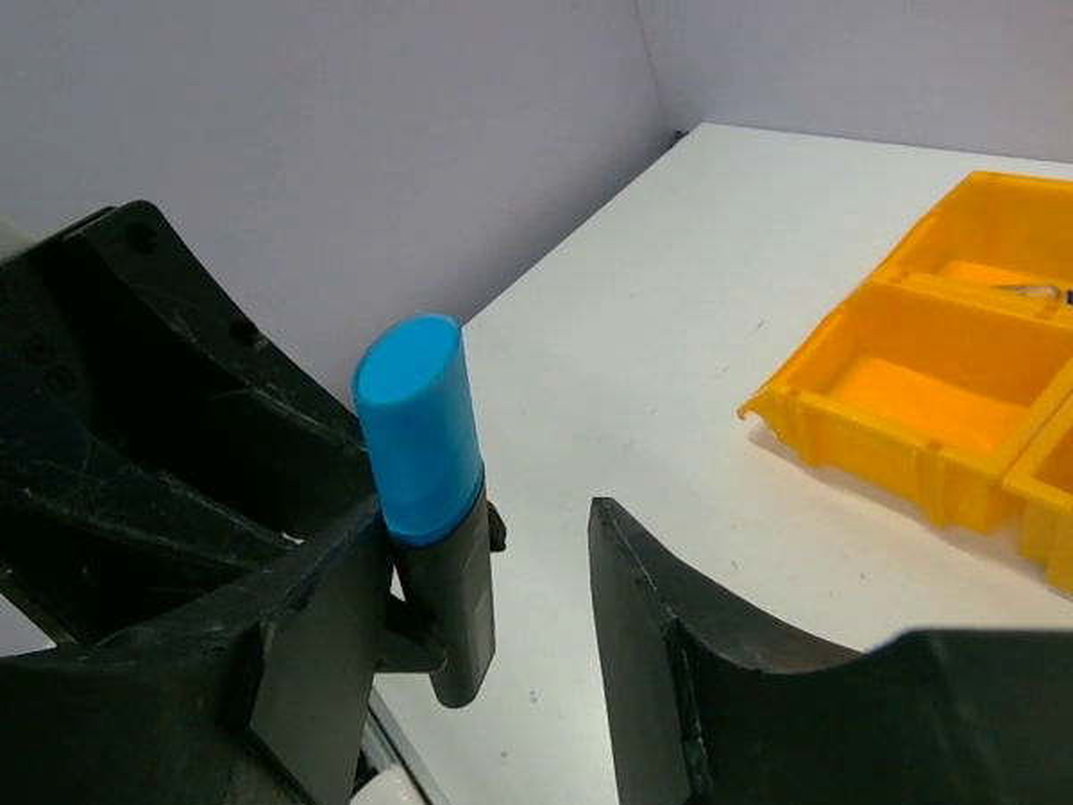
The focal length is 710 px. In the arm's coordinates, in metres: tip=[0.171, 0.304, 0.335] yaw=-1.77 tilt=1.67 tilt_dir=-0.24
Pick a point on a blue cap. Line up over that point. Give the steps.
Blue cap: at (412, 376)
Spot straight below the gripper: (488, 514)
Error right in the image ≈ 0.010 m, after correcting for the viewing angle (in raw pixels, the point is left of the landing spot)
Error up in the image ≈ -0.009 m, after correcting for the viewing angle (in raw pixels, the point is above the landing spot)
Image right, in the arm's axes = (cos(yaw), sin(yaw)) = (cos(-1.77), sin(-1.77)) = (-0.198, -0.980)
Image up, in the arm's axes = (-sin(yaw), cos(yaw)) = (0.980, -0.198)
Move = error right * image right + error up * image up = 0.010 * (-0.198, -0.980) + (-0.009) * (0.980, -0.198) = (-0.011, -0.008) m
New position = tip + move = (0.171, 0.304) + (-0.011, -0.008) = (0.160, 0.296) m
Length of the move = sqrt((-0.011)^2 + (-0.008)^2) = 0.014 m
Lined up to begin with (within 0.02 m)? 0.014 < 0.02, so yes
